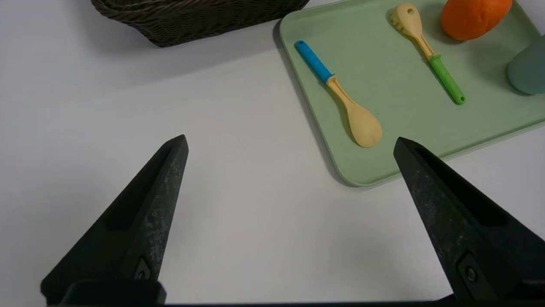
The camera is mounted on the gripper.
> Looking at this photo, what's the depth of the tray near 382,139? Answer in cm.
around 36.2 centimeters
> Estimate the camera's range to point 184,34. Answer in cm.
around 36.7 centimeters
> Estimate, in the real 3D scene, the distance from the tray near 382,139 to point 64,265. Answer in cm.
around 35.8 centimeters
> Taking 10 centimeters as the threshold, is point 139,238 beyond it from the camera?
no
